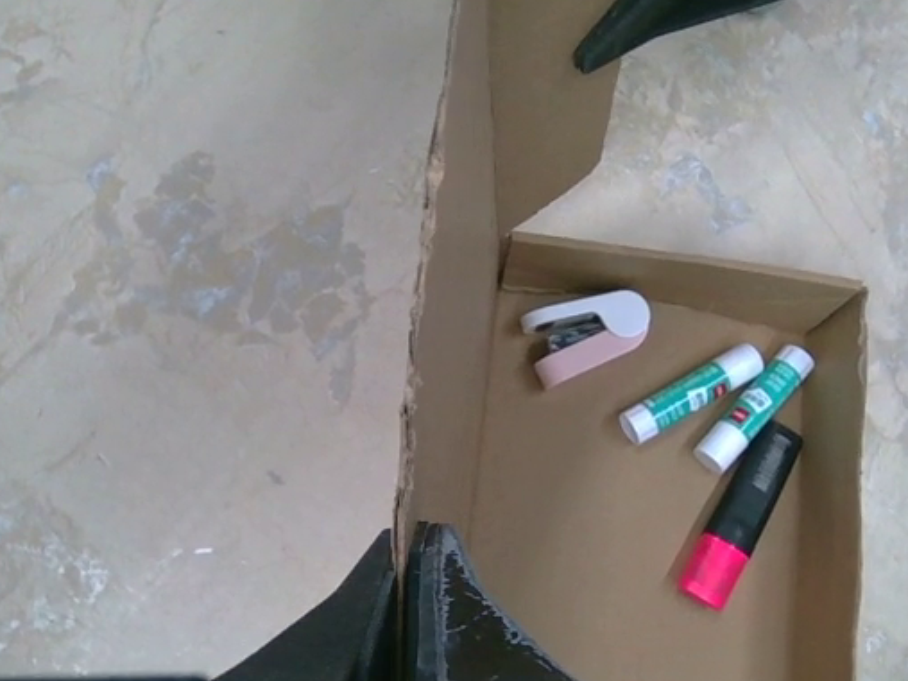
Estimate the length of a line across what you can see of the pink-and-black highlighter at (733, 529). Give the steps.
Actual size ≈ 10.4 cm
Opposite edges: (698, 600), (785, 427)
Apparent size = √((785 − 698)² + (600 − 427)²) = 194 px
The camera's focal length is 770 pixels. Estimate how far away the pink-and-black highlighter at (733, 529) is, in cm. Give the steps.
Distance from the camera = focal length × actual size ÷ apparent size = 770 × 10.4 ÷ 194 = 41.3 cm
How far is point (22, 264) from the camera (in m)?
0.429
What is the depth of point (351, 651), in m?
0.090
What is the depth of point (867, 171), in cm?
46.2
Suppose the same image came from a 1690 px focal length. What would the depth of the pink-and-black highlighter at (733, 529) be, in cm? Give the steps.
Distance from the camera = focal length × actual size ÷ apparent size = 1690 × 10.4 ÷ 194 = 90.6 cm
